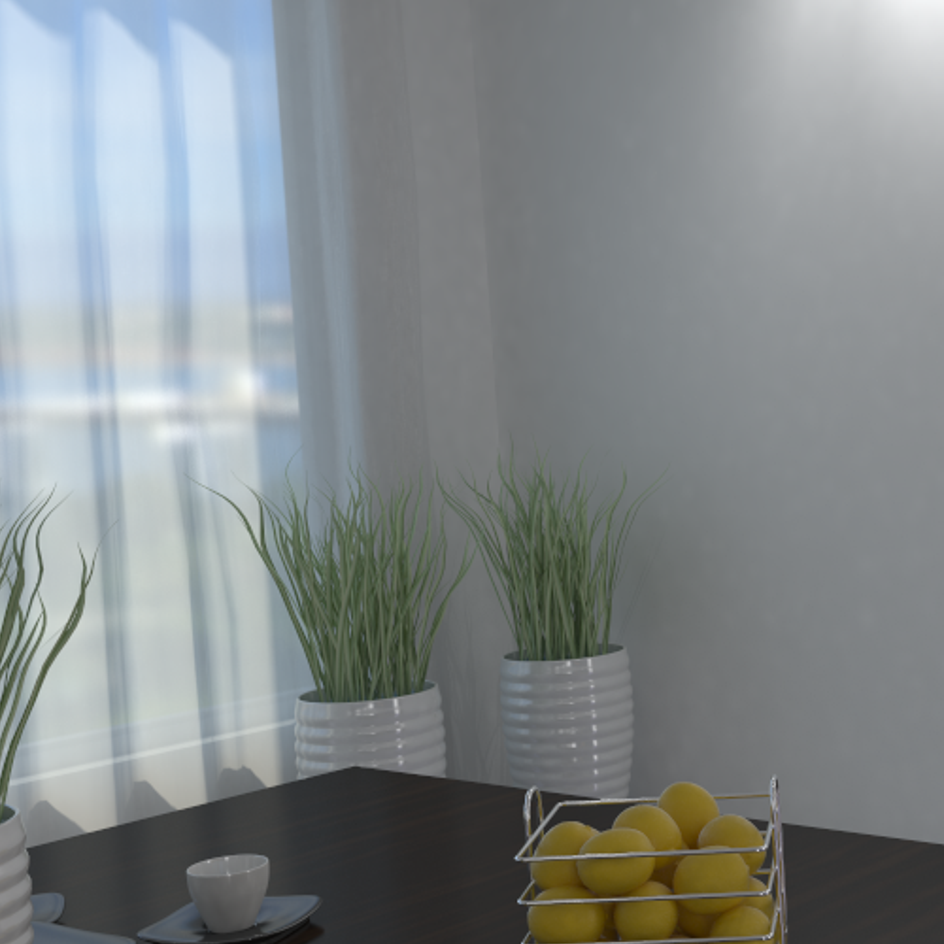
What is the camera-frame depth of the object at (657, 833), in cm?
137.9
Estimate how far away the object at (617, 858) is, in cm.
132.4
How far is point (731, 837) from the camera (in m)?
1.365
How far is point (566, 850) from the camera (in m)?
1.330
